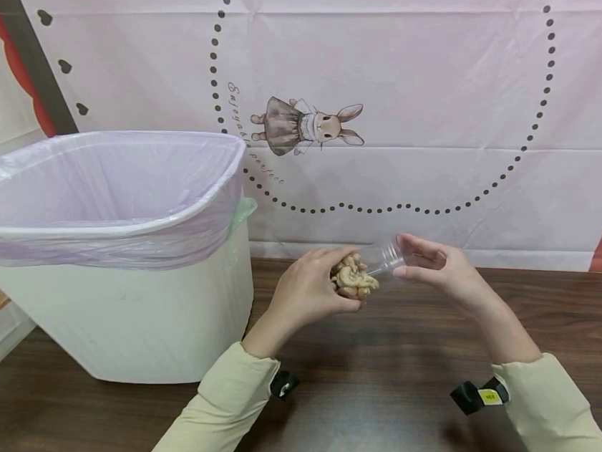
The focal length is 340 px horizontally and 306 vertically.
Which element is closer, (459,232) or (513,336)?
(513,336)

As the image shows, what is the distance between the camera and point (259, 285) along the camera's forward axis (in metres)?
0.596

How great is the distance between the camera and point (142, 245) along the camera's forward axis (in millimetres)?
284

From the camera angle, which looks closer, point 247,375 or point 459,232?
point 247,375

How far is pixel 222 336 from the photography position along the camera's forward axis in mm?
421

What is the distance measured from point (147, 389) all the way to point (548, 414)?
0.446 m

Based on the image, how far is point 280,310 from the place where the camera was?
359 mm

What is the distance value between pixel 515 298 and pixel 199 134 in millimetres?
557

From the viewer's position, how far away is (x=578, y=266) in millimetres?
563

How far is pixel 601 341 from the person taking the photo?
0.443m

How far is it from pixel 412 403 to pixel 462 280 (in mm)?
196

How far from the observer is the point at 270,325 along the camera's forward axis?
1.156ft

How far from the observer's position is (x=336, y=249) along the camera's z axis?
16.18 inches

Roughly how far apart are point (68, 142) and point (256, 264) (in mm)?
339

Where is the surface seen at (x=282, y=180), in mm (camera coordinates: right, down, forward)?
(-31, -85, 576)

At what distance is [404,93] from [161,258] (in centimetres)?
40.5

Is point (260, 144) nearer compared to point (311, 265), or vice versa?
point (311, 265)

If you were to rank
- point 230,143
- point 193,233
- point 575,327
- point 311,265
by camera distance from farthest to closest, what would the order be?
point 575,327 > point 230,143 > point 311,265 > point 193,233

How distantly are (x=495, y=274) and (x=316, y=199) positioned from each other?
1.167 ft

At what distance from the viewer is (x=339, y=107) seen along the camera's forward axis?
0.502m

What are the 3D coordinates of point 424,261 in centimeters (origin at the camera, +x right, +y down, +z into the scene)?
(15.2, 4.9, 40.4)

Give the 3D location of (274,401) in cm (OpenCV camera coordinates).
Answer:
(-3.2, 23.8, 42.7)

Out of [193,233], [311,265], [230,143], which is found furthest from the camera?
[230,143]
